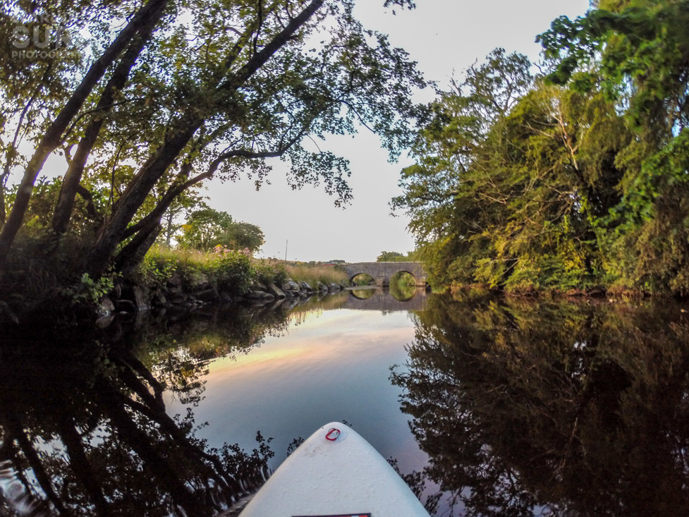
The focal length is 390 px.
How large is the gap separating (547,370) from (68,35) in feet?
25.3

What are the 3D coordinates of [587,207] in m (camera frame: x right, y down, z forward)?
(7.40, -1.55, 11.94)

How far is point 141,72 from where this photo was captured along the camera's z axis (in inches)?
222

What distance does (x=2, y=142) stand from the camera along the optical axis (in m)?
5.71

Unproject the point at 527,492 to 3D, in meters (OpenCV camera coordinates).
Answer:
(0.82, 1.05, 1.76)

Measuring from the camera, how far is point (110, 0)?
572cm

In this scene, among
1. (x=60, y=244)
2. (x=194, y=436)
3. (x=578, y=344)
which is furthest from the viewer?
(x=60, y=244)

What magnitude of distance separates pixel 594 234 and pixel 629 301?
2.86 m

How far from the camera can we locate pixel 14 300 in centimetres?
568

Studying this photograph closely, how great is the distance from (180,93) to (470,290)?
16.5 meters

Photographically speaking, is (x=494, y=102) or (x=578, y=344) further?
(x=494, y=102)

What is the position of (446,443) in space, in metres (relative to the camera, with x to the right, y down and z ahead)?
(0.60, 1.08, 2.29)

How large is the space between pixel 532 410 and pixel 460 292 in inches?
648

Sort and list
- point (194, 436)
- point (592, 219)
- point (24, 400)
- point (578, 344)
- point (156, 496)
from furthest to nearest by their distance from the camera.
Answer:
point (592, 219) → point (578, 344) → point (24, 400) → point (194, 436) → point (156, 496)

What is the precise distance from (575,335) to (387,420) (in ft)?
13.5

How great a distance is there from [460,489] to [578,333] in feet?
16.1

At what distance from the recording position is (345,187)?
805cm

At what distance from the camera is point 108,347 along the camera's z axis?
5128mm

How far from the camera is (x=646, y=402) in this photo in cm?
283

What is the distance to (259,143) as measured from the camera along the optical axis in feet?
25.3

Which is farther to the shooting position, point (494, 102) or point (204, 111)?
point (494, 102)

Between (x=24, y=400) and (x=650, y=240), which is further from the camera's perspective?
(x=650, y=240)

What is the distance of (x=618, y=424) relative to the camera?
96.8 inches
